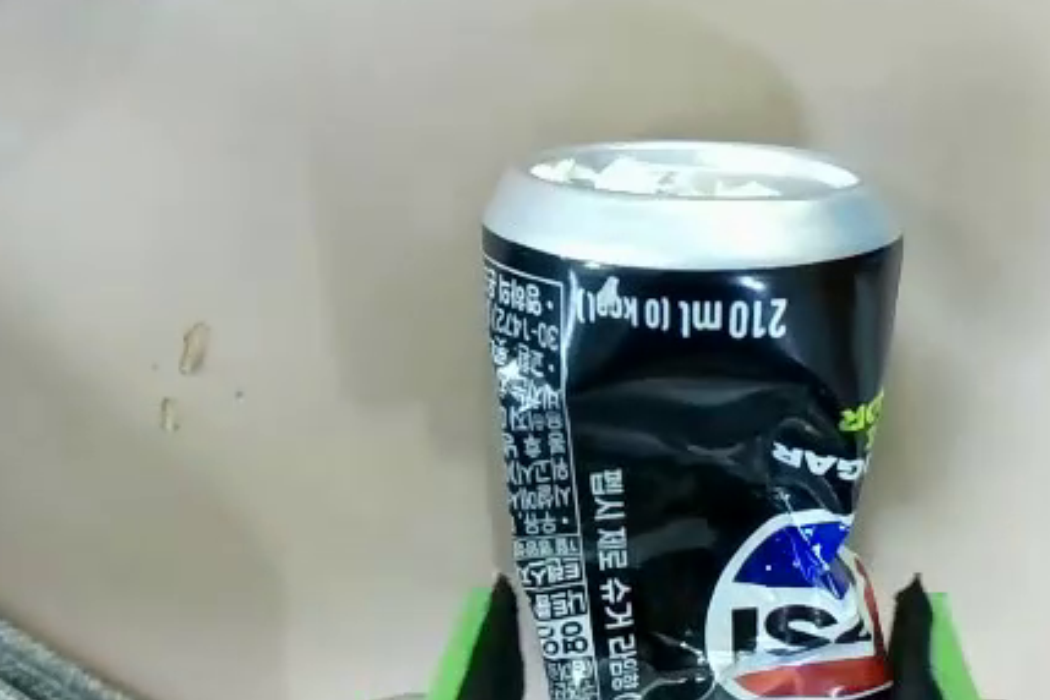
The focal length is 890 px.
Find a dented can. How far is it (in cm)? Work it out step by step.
Pixel: (686, 520)
Opposite edges: (507, 510), (855, 510)
Span in the image = 855 - 507 = 348 px
Real span ≈ 4.5 cm
Depth = focal length · real span / span in the image = 890 · 4.5 / 348 = 11.5 cm
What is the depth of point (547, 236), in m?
0.098
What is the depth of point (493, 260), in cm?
10.4
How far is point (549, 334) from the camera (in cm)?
10.1
